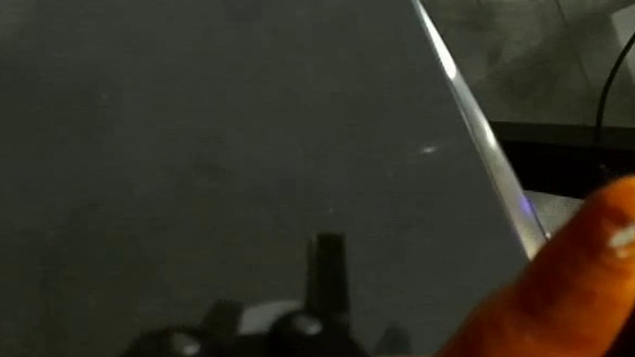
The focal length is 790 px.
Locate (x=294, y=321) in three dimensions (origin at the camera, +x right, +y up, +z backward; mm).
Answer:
(-4, -23, -126)

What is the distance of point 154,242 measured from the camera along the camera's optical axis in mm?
209

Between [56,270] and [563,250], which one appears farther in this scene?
[56,270]

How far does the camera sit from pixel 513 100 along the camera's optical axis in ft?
4.356

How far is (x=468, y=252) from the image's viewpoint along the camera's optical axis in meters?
0.244

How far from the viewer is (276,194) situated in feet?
0.722

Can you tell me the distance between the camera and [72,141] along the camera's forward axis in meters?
0.200

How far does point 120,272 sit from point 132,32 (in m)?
0.062

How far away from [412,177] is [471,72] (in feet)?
3.597

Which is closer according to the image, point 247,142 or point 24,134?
point 24,134

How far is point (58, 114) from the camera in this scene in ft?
0.652

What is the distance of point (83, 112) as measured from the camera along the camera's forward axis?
0.659ft

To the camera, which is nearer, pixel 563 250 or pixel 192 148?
pixel 563 250

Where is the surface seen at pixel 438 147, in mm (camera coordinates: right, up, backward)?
(36, 9, -237)

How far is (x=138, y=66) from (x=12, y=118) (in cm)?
3.3

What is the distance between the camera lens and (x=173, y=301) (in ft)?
0.694

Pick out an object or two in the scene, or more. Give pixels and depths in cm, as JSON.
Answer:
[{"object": "carrot", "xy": [546, 318], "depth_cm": 13.4}]

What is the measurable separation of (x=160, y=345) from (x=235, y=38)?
115 millimetres
